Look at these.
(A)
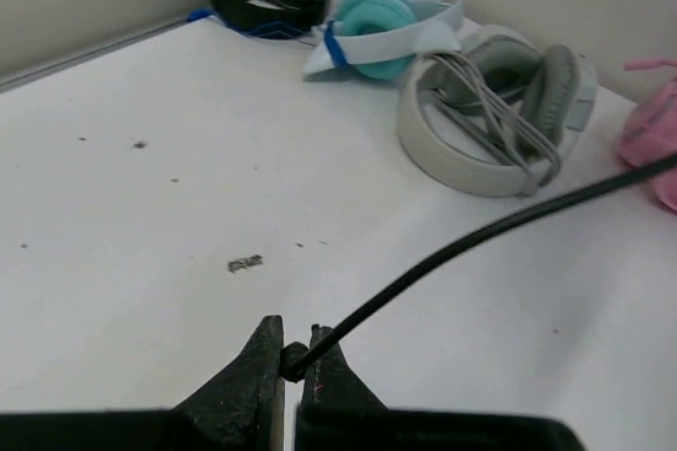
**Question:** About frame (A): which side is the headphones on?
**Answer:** Right

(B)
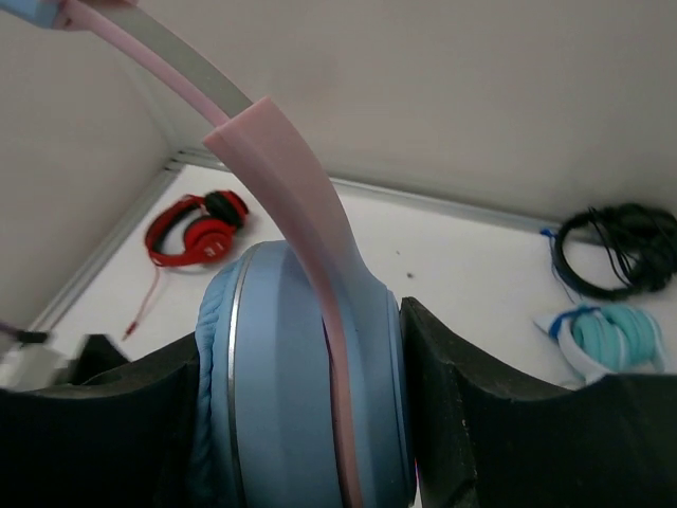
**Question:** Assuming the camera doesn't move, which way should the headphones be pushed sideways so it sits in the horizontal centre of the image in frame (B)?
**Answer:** Right

